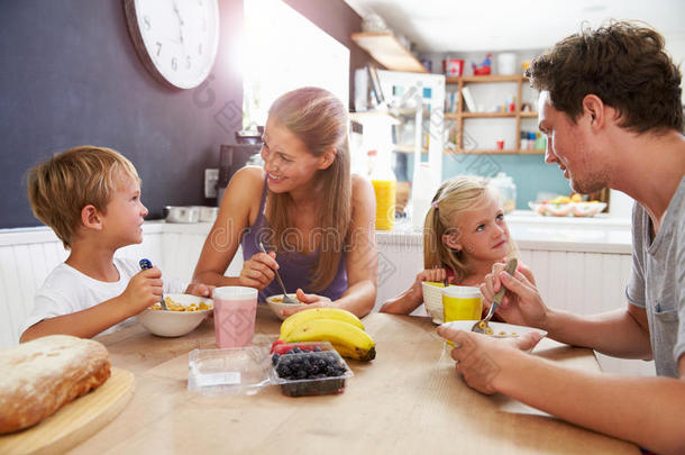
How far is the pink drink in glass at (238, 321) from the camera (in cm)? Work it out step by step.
Edges: (235, 286), (235, 347)
Actual size ≈ 12.3 cm
Size in the image = 347 - 286 = 61 px
Focal length ≈ 520 px
Distance from the camera = focal length * actual size / size in the image = 520 * 12.3 / 61 = 104.9 cm
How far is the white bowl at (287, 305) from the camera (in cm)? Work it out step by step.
Edges: (270, 309), (296, 293)
Actual size ≈ 7.5 cm
Size in the image = sqrt((296 - 270)^2 + (309 - 293)^2) = 31 px
Distance from the camera = focal length * actual size / size in the image = 520 * 7.5 / 31 = 125.8 cm
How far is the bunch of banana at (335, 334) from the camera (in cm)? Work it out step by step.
Edges: (281, 323), (376, 347)
Actual size ≈ 18.6 cm
Size in the image = sqrt((376 - 281)^2 + (347 - 323)^2) = 98 px
Distance from the camera = focal length * actual size / size in the image = 520 * 18.6 / 98 = 98.7 cm
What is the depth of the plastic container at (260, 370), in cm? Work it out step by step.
Edges: (188, 369), (351, 370)
Actual size ≈ 26.1 cm
Size in the image = sqrt((351 - 188)^2 + (370 - 369)^2) = 163 px
Distance from the camera = focal length * actual size / size in the image = 520 * 26.1 / 163 = 83.3 cm
